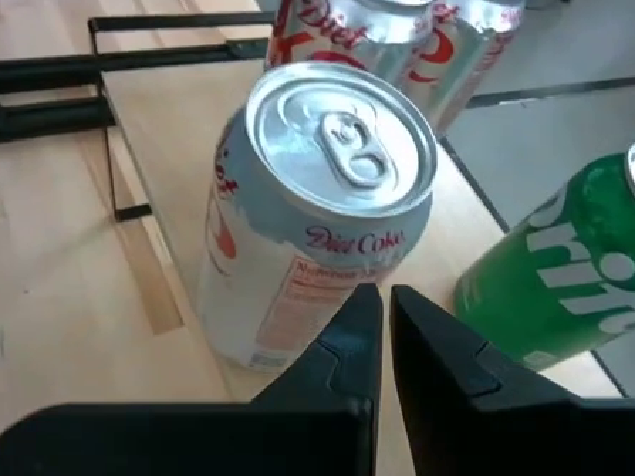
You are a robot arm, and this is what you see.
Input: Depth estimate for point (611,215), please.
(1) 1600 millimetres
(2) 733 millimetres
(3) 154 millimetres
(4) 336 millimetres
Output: 3
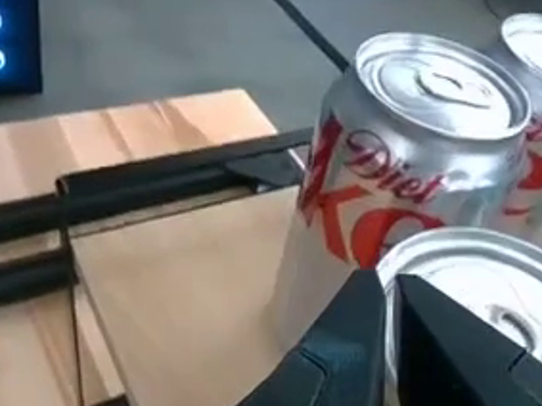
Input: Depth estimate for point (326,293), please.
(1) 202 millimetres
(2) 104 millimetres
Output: 1
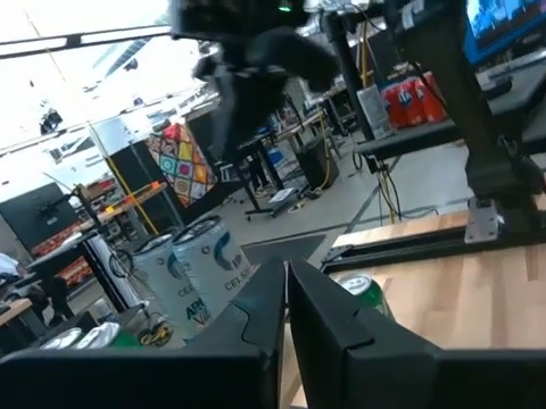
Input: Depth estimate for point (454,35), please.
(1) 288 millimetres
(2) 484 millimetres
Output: 2
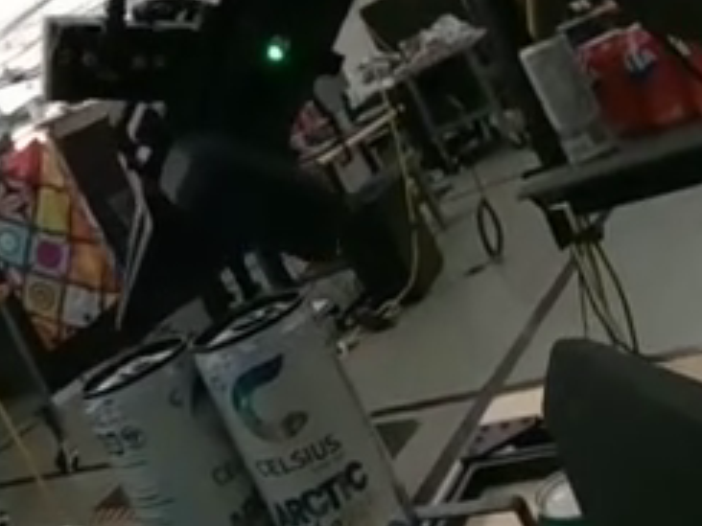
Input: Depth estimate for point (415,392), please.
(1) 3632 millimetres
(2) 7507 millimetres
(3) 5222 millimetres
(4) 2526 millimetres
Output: 1
